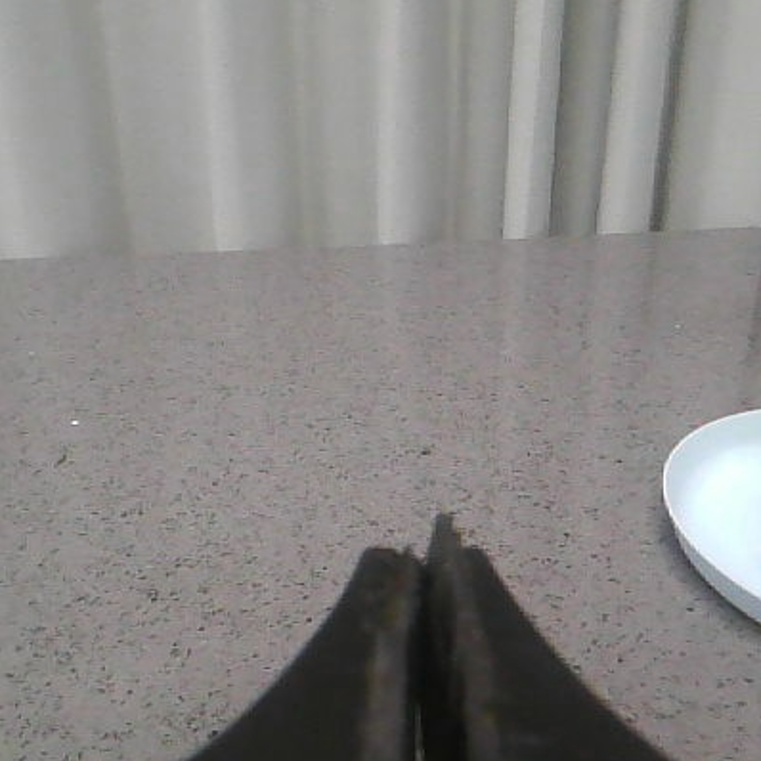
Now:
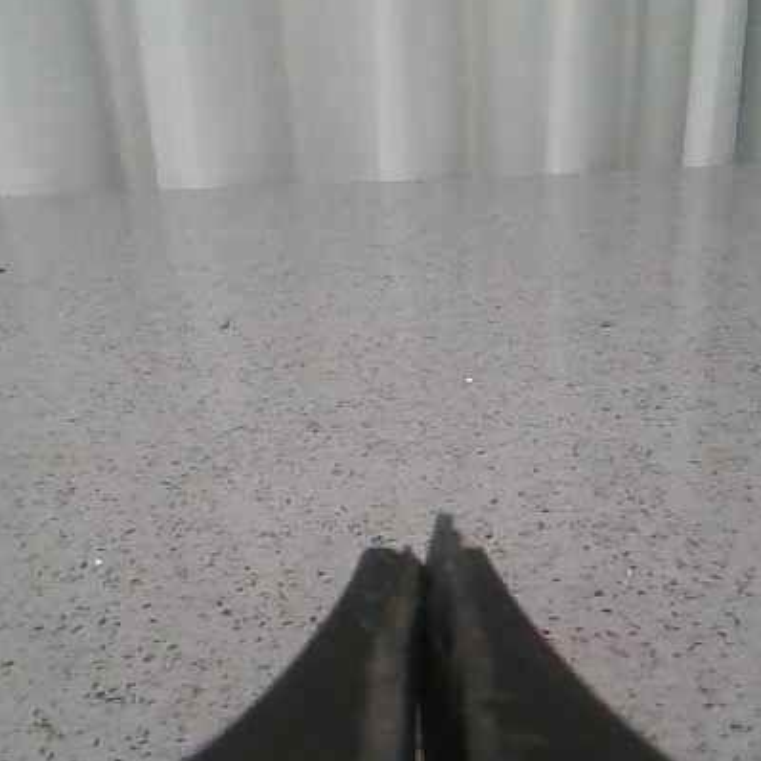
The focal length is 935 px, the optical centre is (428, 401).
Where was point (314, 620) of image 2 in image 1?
out of view
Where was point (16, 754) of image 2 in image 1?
out of view
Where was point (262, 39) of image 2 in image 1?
[89, 110]
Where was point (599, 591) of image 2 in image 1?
out of view
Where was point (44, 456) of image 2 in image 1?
out of view
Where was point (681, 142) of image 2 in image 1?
[501, 212]
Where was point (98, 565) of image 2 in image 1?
out of view
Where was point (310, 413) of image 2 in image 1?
[149, 575]
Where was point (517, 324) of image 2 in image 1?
[345, 450]
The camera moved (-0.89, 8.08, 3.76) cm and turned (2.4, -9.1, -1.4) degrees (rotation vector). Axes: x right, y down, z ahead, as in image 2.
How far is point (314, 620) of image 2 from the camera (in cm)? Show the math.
In image 1: out of view, so can't triangulate
Depth by eye ≈ 25.0 cm
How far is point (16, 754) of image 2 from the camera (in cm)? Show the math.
In image 1: out of view, so can't triangulate
Depth by eye ≈ 20.6 cm
